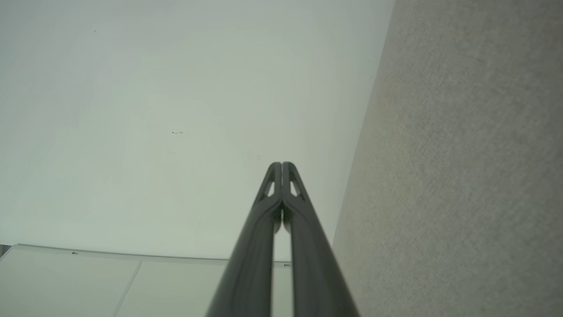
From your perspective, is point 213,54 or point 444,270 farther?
point 213,54

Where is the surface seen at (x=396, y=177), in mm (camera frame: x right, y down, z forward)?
(142, 27, 260)

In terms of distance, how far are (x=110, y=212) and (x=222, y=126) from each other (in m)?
0.719

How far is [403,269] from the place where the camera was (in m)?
0.239

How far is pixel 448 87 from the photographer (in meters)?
0.177

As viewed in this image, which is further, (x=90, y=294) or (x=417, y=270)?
(x=90, y=294)

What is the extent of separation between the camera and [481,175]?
14.7 centimetres

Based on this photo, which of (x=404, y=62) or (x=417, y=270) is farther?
(x=404, y=62)

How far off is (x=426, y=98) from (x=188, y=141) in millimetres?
648

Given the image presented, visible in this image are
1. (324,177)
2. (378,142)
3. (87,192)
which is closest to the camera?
(378,142)

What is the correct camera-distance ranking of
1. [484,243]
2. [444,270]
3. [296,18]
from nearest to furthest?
[484,243] → [444,270] → [296,18]

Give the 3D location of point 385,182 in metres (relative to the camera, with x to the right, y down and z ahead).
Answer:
(0.142, 0.036, 0.285)

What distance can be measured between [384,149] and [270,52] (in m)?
0.368

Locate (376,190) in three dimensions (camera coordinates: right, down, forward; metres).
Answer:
(0.142, 0.052, 0.315)

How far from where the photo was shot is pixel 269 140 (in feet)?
2.181

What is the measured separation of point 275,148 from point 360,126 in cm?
25.9

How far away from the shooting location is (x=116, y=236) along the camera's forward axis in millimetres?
1019

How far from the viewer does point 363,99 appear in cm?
57.0

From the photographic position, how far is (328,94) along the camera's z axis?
56.9cm

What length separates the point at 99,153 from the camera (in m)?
0.730

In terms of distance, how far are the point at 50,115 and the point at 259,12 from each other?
0.726m

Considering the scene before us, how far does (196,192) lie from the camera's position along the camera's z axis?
0.816m

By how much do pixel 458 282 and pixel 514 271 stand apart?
5.2 centimetres
